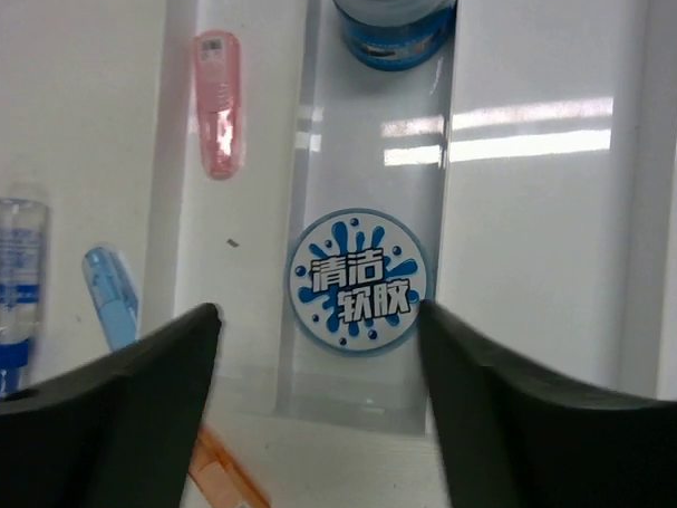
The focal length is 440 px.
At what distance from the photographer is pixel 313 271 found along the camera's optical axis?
0.19m

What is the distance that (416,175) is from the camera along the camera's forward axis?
255 millimetres

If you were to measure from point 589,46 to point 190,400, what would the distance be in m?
0.27

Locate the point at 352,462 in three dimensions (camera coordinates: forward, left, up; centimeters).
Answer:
(26.1, -0.9, -12.4)

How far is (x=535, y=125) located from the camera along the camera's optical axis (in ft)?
0.80

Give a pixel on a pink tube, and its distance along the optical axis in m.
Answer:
(218, 104), 0.269 m

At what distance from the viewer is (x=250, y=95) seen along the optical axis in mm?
272

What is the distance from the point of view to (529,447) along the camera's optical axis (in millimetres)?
62

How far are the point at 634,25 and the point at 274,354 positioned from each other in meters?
0.27

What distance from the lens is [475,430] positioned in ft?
0.28

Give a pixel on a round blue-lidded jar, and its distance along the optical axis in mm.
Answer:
(361,281), 187 mm

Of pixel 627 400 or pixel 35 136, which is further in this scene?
pixel 35 136

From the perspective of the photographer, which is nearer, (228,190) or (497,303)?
(497,303)

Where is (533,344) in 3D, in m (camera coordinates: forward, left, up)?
(0.246, -0.109, -0.050)

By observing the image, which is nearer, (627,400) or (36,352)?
(627,400)

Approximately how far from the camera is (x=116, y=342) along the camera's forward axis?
26.8cm

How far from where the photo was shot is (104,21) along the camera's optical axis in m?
0.29

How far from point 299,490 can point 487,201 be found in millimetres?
204

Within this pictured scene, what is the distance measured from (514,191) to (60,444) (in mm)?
239
